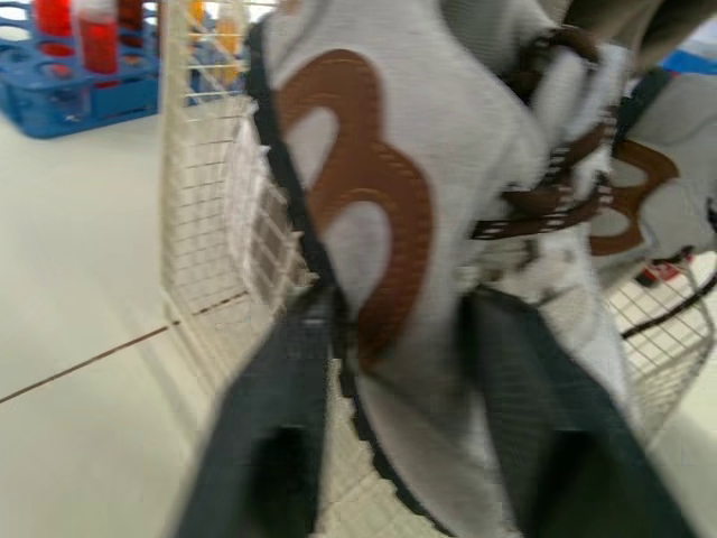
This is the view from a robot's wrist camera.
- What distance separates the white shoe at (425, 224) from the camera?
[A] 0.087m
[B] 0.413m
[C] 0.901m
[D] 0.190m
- A
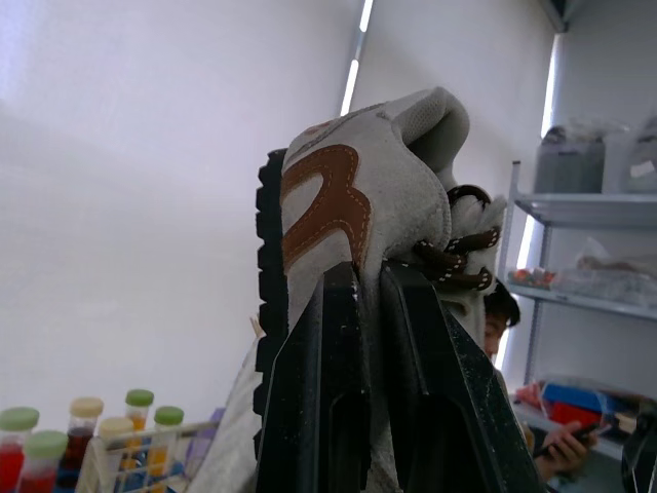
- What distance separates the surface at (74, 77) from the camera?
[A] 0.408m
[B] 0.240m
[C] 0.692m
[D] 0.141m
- C
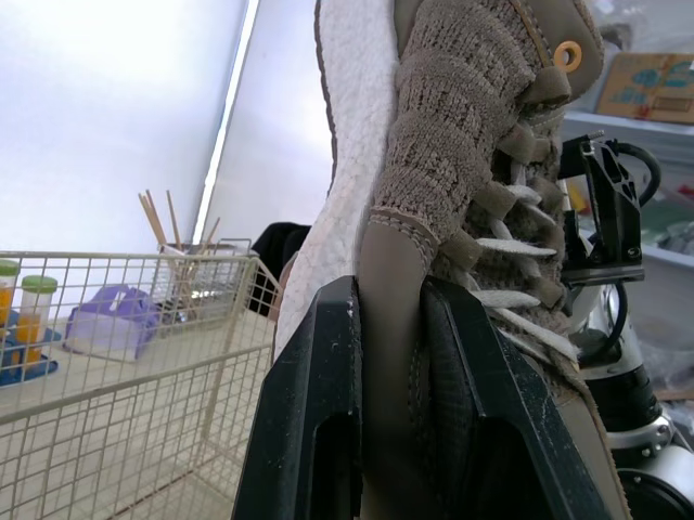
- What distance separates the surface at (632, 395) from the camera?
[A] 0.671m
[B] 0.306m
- B
